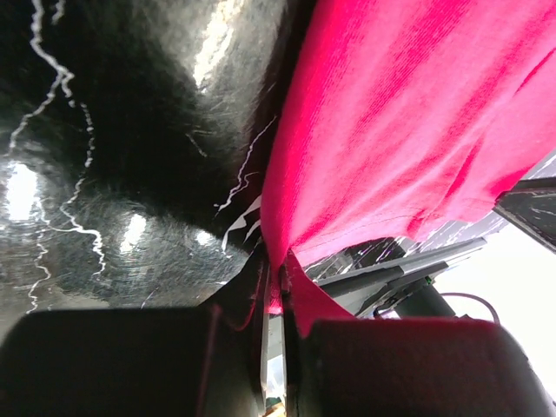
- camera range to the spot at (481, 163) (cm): 18.5
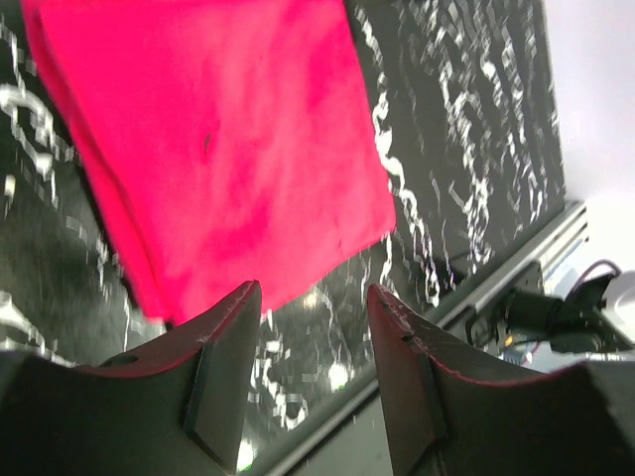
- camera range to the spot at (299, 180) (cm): 29.7
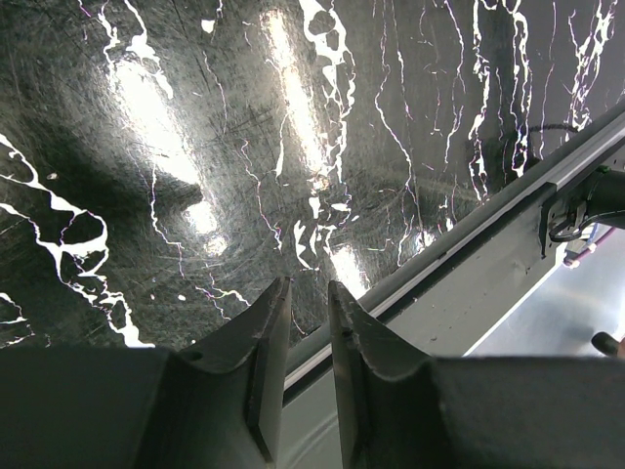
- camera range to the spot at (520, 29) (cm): 29.4
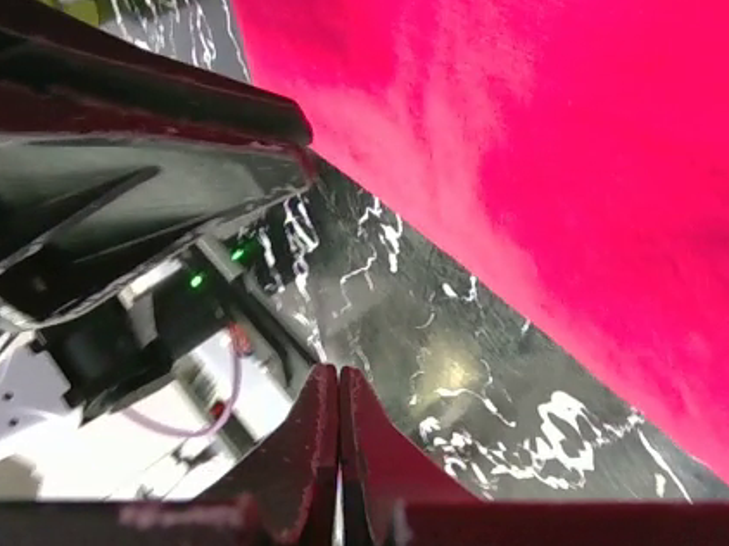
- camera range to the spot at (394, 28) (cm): 15.7
